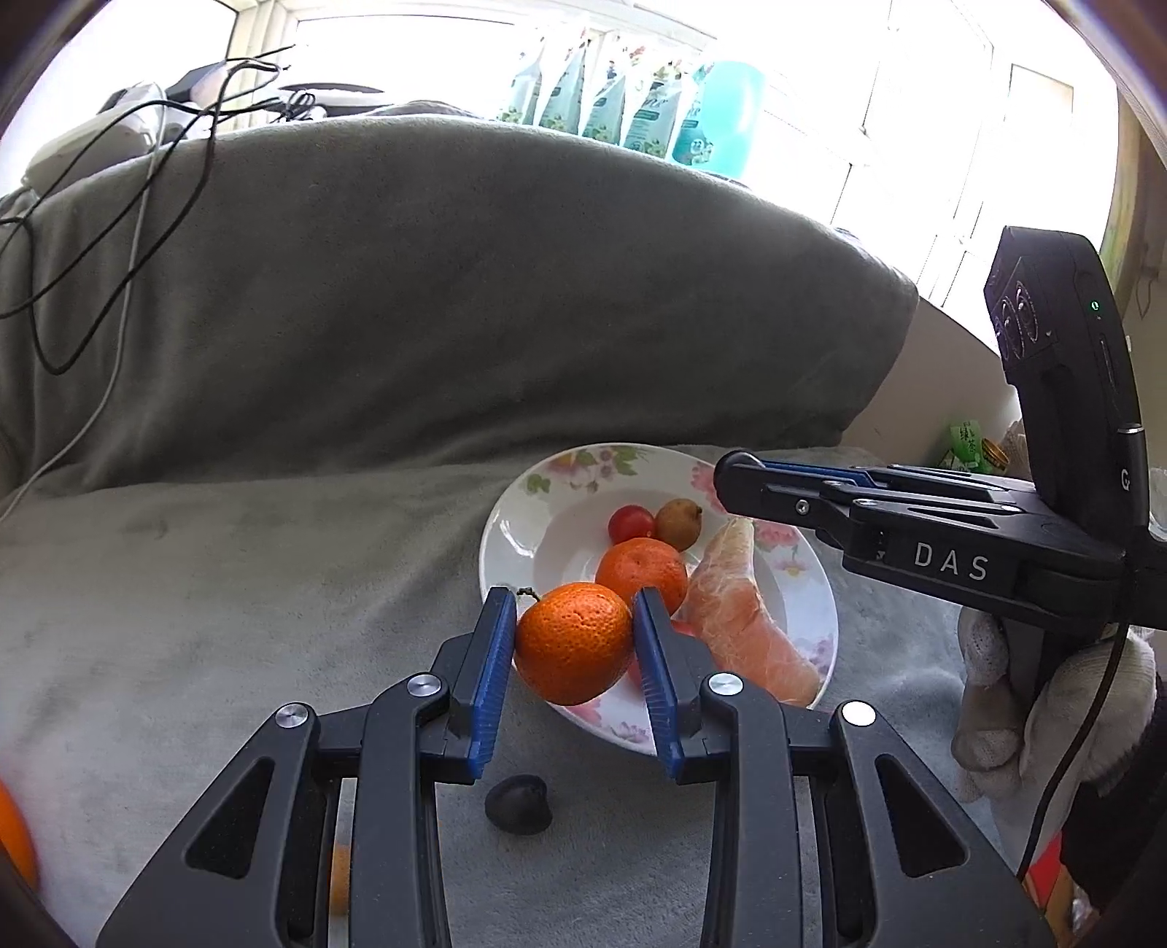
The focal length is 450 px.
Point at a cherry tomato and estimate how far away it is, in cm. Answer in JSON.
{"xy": [631, 521], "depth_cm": 22.7}
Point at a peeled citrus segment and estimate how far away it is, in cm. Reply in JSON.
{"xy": [742, 619], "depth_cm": 17.8}
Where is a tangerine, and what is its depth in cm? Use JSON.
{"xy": [573, 641], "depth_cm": 10.8}
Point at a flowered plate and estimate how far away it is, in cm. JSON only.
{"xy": [510, 523], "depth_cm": 20.4}
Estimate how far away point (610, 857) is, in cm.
12.3
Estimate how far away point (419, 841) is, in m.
0.044
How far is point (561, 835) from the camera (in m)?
0.127
